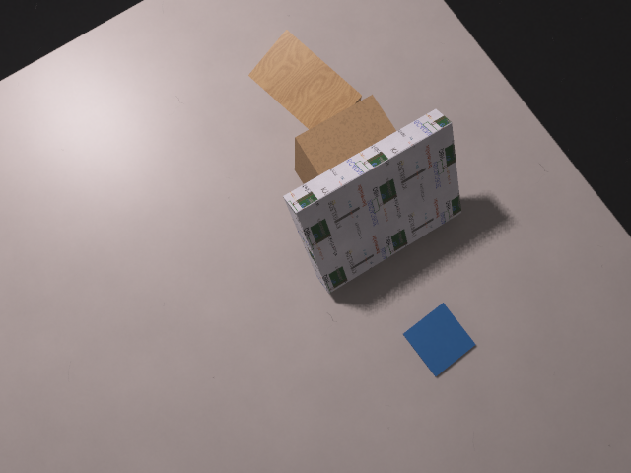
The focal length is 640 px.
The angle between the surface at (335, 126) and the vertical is 90 degrees.
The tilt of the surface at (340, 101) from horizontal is 19 degrees.
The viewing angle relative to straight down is 12 degrees.
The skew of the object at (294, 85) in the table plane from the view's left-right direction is 43 degrees.
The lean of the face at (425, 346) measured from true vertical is 90 degrees.
